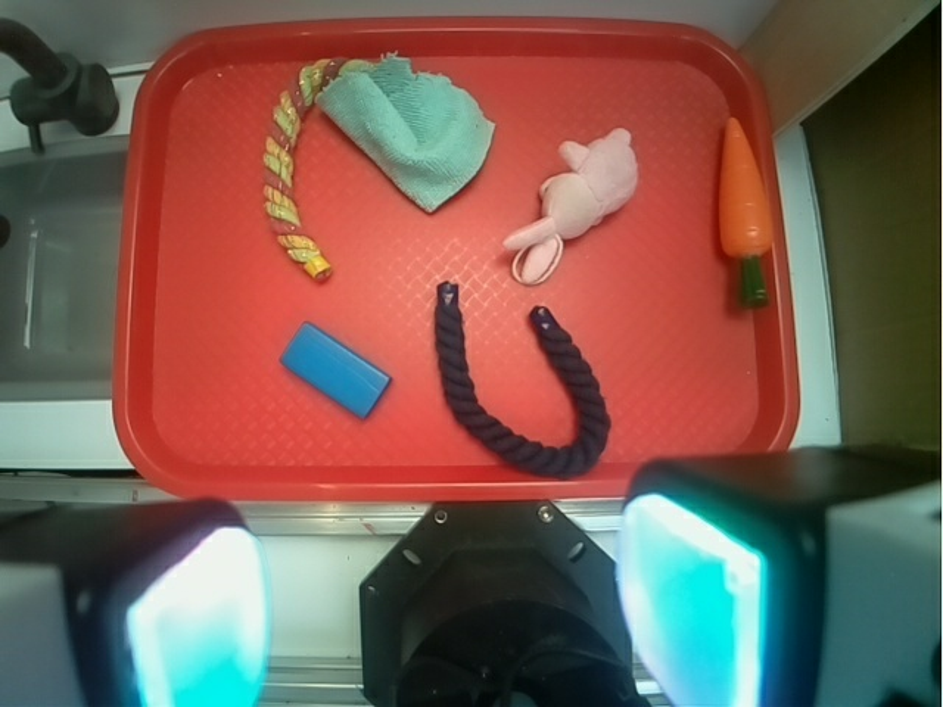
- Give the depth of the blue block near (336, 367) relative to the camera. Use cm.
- The camera is 27.4 centimetres from the blue block near (336, 367).
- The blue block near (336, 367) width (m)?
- I'd estimate 0.028 metres.
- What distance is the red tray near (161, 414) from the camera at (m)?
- Approximately 0.287 metres.
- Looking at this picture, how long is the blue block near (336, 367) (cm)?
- It measures roughly 6.1 centimetres.
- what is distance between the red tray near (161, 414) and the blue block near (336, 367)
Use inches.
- It comes to 4.5 inches.
